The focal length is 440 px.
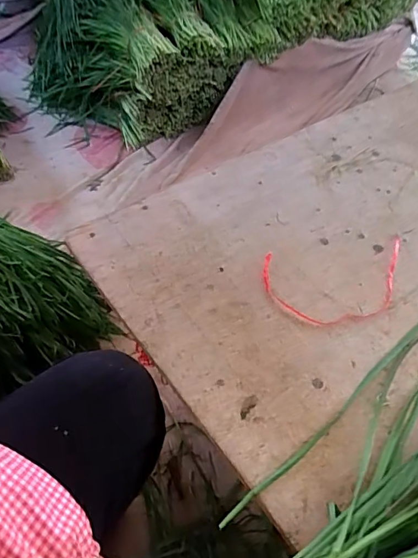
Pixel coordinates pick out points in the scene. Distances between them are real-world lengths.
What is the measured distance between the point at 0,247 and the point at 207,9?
80.6cm

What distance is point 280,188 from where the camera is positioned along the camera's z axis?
0.60 m

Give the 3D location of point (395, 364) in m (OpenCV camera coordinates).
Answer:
(0.194, 0.089, 0.459)

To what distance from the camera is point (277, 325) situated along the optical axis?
1.564ft

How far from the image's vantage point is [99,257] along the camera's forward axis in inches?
20.01

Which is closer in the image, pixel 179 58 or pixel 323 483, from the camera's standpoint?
pixel 323 483

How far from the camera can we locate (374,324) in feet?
1.61

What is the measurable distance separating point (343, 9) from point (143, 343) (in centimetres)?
121.8

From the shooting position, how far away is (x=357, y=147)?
680 millimetres

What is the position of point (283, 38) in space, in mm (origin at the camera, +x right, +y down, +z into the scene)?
(197, -639, 1178)

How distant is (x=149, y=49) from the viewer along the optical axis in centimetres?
101.2

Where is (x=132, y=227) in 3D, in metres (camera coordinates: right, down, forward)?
(-0.097, -0.064, 0.545)

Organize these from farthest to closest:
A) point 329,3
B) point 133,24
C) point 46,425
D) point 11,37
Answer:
1. point 11,37
2. point 329,3
3. point 133,24
4. point 46,425

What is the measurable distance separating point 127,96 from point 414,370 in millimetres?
993

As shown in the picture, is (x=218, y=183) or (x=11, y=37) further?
(x=11, y=37)

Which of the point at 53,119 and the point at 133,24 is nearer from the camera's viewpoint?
the point at 133,24

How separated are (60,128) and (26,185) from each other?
0.809 ft

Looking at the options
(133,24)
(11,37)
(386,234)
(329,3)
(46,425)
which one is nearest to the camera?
(46,425)

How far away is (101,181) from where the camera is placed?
1149 millimetres

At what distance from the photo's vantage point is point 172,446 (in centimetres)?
75.6

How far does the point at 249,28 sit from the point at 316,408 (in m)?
1.06

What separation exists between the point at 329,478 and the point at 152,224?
0.34m

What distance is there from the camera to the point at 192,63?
1.10 metres
